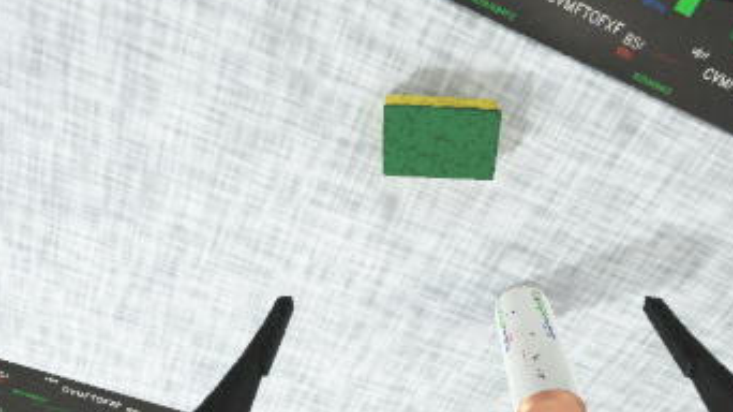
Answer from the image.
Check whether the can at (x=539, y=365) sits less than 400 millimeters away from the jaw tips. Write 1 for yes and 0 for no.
1
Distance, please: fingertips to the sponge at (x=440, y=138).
It's 262 millimeters.
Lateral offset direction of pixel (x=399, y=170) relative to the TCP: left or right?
I'd say left.
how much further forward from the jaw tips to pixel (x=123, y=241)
293 millimeters from the fingertips.
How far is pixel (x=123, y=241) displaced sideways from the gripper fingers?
For pixel (x=123, y=241): 293 millimeters to the left.
